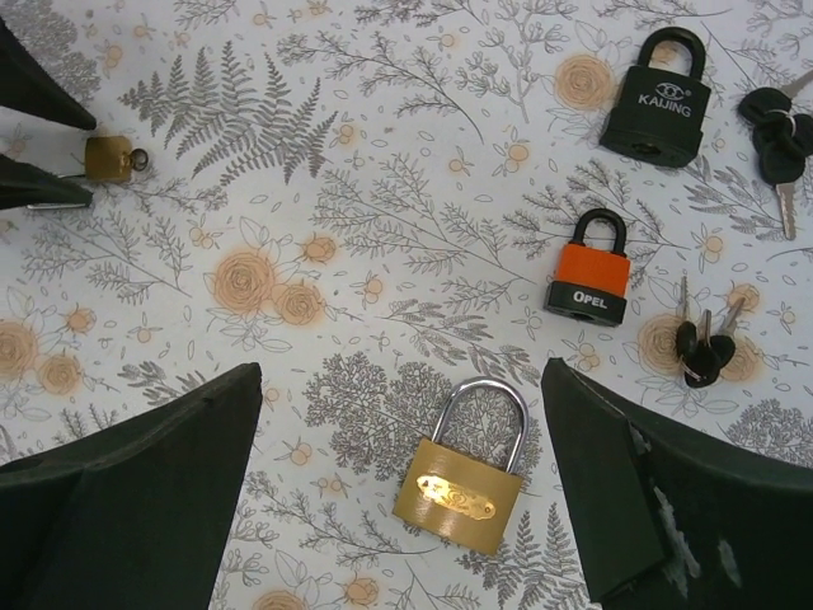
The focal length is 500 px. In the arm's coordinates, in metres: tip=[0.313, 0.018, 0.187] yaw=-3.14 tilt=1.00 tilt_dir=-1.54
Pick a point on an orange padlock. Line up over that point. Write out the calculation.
Orange padlock: pixel (590, 271)
Going straight down, the gripper lands at: (419, 373)
Offset right in the image ≈ 0.103 m
Offset up in the image ≈ 0.062 m
Image right, in the arm's axes = (cos(yaw), sin(yaw)) = (cos(-3.14), sin(-3.14)) = (-1.000, -0.002)
Image up, in the arm's axes = (-sin(yaw), cos(yaw)) = (0.002, -1.000)
Move = offset right × image right + offset up × image up = 0.103 × (-1.000, -0.002) + 0.062 × (0.002, -1.000) = (-0.103, -0.062) m
New position = tip + move = (0.313, 0.018) + (-0.103, -0.062) = (0.210, -0.044) m
Length of the move = √((-0.103)² + (-0.062)²) = 0.120 m
Lined up to begin with (within 0.02 m)? 0.120 ≥ 0.02, so no
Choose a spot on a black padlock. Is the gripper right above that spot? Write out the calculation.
Black padlock: pixel (656, 95)
Going straight down, the gripper lands at: (419, 373)
Offset right in the image ≈ 0.146 m
Offset up in the image ≈ 0.169 m
Image right, in the arm's axes = (cos(yaw), sin(yaw)) = (cos(-3.14), sin(-3.14)) = (-1.000, -0.002)
Image up, in the arm's axes = (-sin(yaw), cos(yaw)) = (0.002, -1.000)
Move = offset right × image right + offset up × image up = 0.146 × (-1.000, -0.002) + 0.169 × (0.002, -1.000) = (-0.146, -0.169) m
New position = tip + move = (0.313, 0.018) + (-0.146, -0.169) = (0.167, -0.151) m
Length of the move = √((-0.146)² + (-0.169)²) = 0.223 m
Lined up (within 0.02 m)? 0.223 ≥ 0.02, so no
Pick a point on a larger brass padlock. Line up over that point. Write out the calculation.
Larger brass padlock: pixel (460, 489)
Going straight down, the gripper lands at: (419, 373)
Offset right in the image ≈ 0.025 m
Offset up in the image ≈ -0.069 m
Image right, in the arm's axes = (cos(yaw), sin(yaw)) = (cos(-3.14), sin(-3.14)) = (-1.000, -0.002)
Image up, in the arm's axes = (-sin(yaw), cos(yaw)) = (0.002, -1.000)
Move = offset right × image right + offset up × image up = 0.025 × (-1.000, -0.002) + (-0.069) × (0.002, -1.000) = (-0.025, 0.069) m
New position = tip + move = (0.313, 0.018) + (-0.025, 0.069) = (0.288, 0.087) m
Length of the move = √((-0.025)² + 0.069²) = 0.073 m
Lined up to begin with (within 0.02 m)? 0.073 ≥ 0.02, so no
